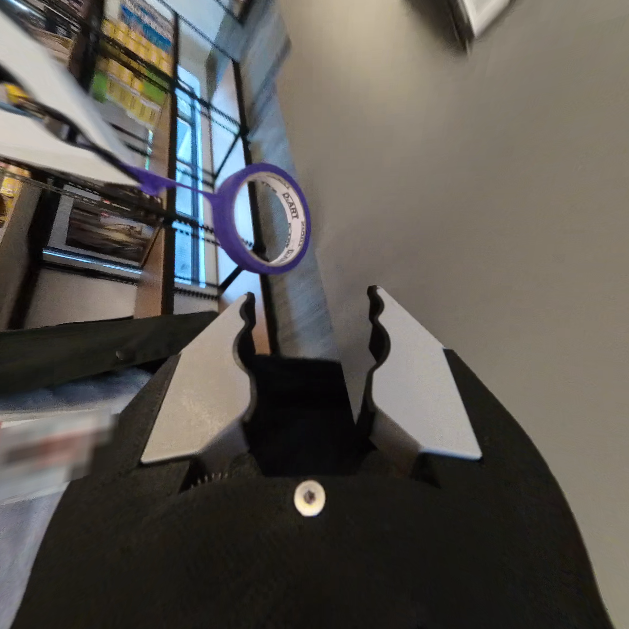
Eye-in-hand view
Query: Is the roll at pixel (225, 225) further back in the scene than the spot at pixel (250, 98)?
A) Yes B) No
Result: B
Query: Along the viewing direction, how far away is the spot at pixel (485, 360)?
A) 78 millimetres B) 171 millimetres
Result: B
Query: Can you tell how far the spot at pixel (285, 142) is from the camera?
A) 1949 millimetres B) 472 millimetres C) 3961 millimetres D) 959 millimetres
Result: A
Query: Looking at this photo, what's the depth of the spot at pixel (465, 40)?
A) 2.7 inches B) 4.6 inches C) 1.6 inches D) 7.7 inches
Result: D
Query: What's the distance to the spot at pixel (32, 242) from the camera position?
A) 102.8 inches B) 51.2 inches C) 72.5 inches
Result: B
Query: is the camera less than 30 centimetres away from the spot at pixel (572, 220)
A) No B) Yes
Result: B
